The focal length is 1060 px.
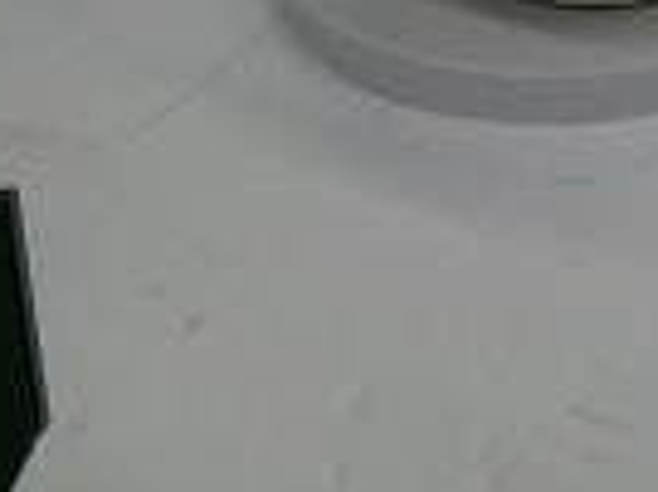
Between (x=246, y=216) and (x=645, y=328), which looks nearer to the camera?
(x=645, y=328)

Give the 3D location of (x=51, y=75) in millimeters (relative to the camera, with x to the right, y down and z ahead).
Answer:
(-80, -50, 316)

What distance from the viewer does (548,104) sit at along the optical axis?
0.894ft

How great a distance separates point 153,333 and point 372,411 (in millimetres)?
53

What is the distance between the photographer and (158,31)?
330 millimetres

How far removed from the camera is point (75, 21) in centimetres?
33.8

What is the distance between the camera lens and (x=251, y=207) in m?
0.26

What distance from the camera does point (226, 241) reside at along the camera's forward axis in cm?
25.4

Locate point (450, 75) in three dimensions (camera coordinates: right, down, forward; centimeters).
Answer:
(3.3, -4.5, 27.7)

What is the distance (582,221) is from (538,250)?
1.5cm

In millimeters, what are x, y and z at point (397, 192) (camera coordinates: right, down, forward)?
(17, -13, 261)

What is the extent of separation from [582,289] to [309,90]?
0.346 ft

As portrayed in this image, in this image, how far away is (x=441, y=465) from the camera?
0.660ft

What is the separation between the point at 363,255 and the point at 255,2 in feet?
0.41

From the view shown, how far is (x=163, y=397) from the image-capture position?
0.724ft

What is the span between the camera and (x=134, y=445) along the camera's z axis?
21.2 centimetres

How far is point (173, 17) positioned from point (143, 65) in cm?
2.8

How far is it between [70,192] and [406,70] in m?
0.09

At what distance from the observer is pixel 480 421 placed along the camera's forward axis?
0.681 feet
